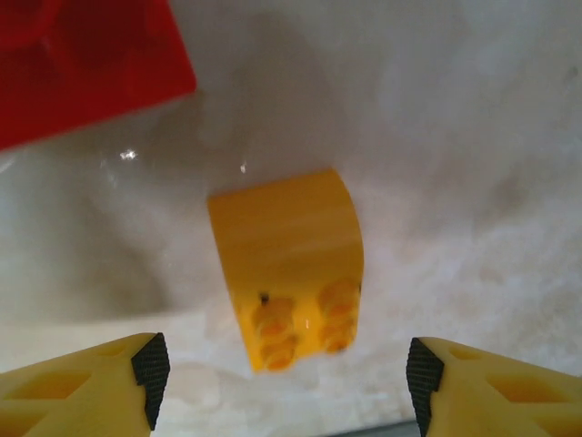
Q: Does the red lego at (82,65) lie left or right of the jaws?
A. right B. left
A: B
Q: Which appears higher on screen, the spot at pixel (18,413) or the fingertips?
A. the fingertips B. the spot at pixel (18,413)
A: A
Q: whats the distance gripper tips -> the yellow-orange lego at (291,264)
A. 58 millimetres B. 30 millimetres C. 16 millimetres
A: B
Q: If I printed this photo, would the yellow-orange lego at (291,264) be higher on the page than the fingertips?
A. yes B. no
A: A
